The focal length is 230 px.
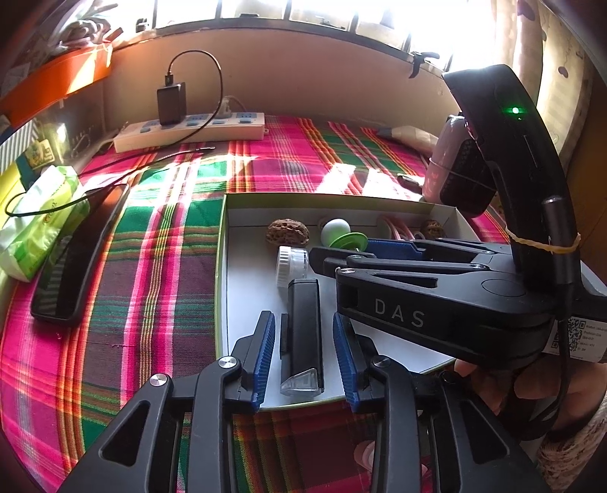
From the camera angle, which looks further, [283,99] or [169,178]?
[283,99]

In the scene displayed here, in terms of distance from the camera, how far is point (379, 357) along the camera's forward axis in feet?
0.257

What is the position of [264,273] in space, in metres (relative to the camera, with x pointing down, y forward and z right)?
(0.011, 0.167, -0.028)

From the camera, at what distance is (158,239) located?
169 millimetres

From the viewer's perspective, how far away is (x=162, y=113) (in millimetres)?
260

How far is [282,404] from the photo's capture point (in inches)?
4.39

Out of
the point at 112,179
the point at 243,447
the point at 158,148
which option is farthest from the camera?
the point at 158,148

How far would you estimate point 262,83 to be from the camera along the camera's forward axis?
1.222 feet

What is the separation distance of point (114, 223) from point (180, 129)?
18.5cm

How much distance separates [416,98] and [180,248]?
0.597 m

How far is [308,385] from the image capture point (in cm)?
9.7

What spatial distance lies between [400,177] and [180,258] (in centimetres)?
30.6

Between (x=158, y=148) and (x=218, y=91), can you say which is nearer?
(x=158, y=148)

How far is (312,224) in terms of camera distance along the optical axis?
20.0 centimetres

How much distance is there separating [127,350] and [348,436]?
5.79 inches

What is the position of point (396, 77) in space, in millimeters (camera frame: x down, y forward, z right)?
(-413, 386, 213)

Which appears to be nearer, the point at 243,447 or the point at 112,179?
the point at 243,447

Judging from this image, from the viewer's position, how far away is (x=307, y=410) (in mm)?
113

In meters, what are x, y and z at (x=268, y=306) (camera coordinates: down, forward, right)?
(0.032, 0.150, -0.023)

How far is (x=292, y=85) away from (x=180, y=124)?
0.814ft

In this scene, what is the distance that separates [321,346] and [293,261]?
0.183 feet

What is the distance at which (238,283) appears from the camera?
157mm

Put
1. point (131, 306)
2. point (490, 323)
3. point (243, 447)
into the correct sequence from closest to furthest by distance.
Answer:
point (490, 323)
point (243, 447)
point (131, 306)
